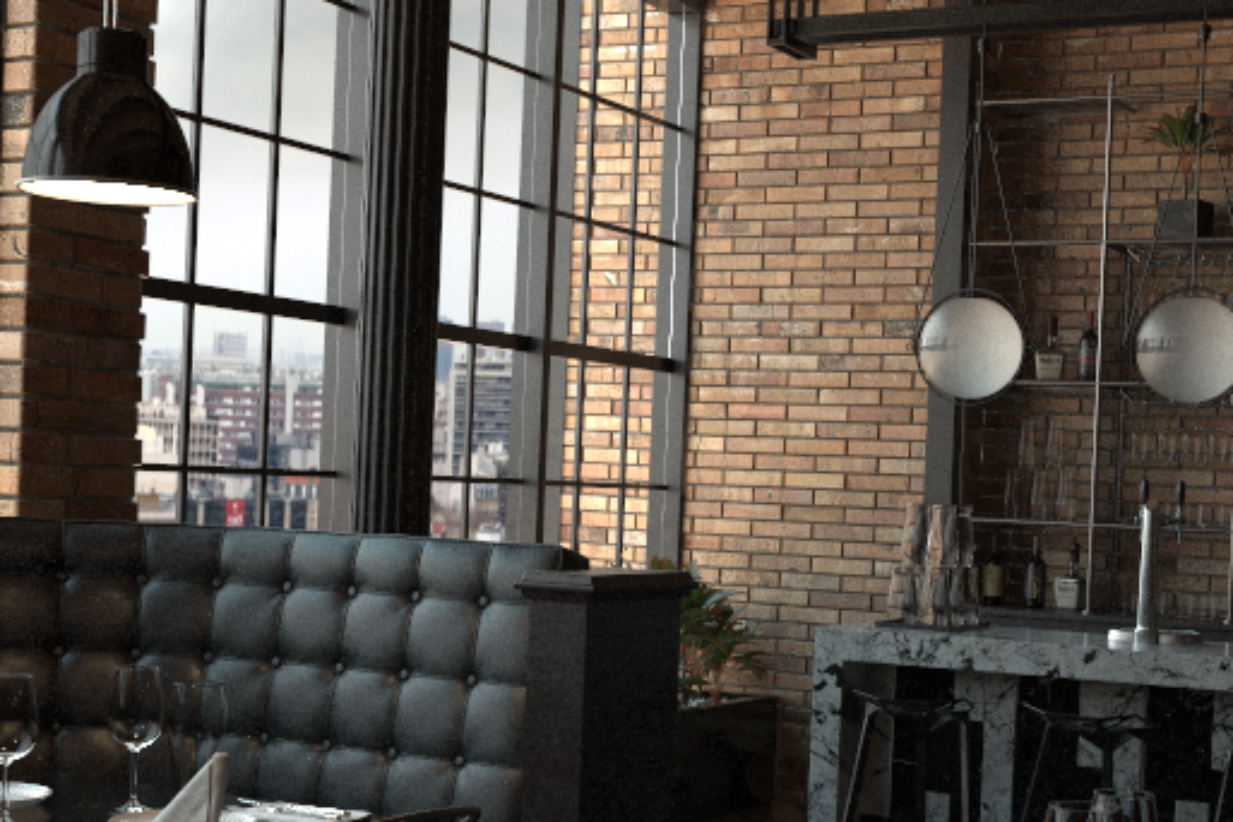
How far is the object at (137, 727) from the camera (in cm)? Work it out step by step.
Endpoints: (144, 659), (128, 813)
Actual span ≈ 26.1 cm
Span in pixels = √((144 − 128)² + (813 − 659)²) = 155 px
Focal length ≈ 2130 px
Distance = focal length × actual span ÷ span in pixels = 2130 × 26.1 ÷ 155 = 358.7 cm
